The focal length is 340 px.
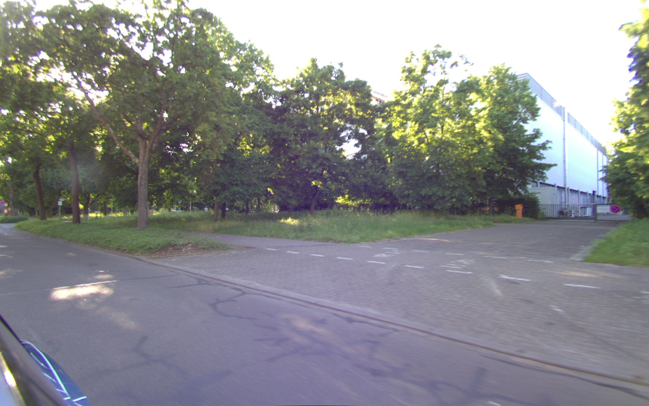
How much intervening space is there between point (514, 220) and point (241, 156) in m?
19.9

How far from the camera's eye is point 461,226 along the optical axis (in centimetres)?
1874

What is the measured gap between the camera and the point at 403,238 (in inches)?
551

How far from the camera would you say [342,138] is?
69.4ft

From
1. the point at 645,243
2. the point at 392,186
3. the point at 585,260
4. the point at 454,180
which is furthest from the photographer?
the point at 392,186

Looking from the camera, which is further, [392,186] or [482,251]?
[392,186]

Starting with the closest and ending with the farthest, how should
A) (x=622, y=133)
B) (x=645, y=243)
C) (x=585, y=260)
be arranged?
(x=585, y=260) → (x=645, y=243) → (x=622, y=133)

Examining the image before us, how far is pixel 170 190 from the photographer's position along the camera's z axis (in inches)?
1291

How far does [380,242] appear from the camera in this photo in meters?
12.5

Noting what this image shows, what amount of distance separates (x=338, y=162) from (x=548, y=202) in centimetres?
2329

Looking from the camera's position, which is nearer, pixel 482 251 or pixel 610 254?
pixel 610 254

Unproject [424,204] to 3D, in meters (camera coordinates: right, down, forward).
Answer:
(6.55, 0.16, 21.14)

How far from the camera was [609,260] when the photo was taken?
743cm

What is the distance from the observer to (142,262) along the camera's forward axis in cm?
1049

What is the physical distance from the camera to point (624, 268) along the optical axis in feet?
22.5

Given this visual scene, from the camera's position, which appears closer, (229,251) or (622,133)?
(229,251)

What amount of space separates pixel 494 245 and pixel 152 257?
36.0ft

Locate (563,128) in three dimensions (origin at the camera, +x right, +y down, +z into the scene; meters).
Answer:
(33.68, -9.88, 46.45)

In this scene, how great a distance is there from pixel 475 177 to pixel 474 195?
1.50 m

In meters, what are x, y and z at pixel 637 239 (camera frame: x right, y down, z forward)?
(8.83, 1.01, 9.38)

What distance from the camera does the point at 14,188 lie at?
152ft

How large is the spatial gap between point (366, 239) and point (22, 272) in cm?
1016

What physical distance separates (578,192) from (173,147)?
6008cm
